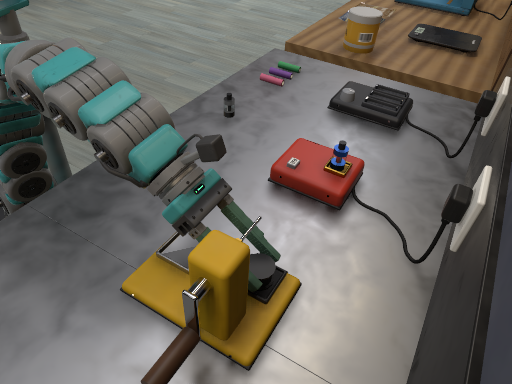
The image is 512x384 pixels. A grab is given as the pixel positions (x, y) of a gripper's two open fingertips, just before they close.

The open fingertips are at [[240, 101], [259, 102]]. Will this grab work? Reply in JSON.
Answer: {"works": false, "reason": "misses"}

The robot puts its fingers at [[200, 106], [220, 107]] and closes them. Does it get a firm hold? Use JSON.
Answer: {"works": false, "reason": "misses"}

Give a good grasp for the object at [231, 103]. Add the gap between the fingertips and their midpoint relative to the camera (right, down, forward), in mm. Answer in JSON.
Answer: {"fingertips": [[219, 106], [239, 107]], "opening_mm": 45, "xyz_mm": [-59, -189, 859]}

